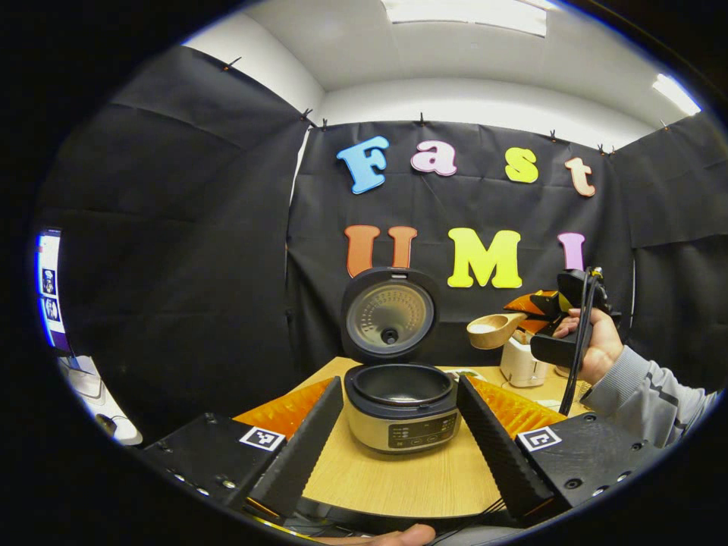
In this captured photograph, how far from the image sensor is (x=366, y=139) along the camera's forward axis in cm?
105.9

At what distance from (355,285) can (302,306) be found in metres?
0.65

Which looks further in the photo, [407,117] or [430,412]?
[407,117]

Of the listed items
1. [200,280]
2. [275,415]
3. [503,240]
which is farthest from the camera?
[503,240]

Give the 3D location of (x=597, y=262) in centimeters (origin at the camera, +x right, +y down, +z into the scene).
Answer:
(100.7, -5.8, 68.7)

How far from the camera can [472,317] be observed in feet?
2.86

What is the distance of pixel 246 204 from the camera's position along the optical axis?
0.84 meters

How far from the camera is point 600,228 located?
0.69 metres

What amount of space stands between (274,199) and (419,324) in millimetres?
840

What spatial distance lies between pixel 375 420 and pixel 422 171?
105.2 cm

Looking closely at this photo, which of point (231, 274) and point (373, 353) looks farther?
point (231, 274)

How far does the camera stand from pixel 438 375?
0.44 metres

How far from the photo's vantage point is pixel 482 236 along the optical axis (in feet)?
2.94

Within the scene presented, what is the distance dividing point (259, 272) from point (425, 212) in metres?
0.73

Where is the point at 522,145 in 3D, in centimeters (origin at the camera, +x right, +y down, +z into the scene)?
(76.0, -74.9, 87.1)

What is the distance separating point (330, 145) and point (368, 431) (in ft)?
4.32

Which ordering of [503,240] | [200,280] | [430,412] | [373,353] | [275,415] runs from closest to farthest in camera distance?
[275,415] → [430,412] → [373,353] → [200,280] → [503,240]

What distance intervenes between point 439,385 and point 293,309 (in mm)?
783

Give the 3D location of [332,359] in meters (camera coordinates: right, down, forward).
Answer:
(-0.149, 0.421, 0.992)

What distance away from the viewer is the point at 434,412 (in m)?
0.30

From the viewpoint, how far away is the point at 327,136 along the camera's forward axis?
43.84 inches

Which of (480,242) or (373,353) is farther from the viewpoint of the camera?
(480,242)

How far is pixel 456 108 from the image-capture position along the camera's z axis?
39.17 inches
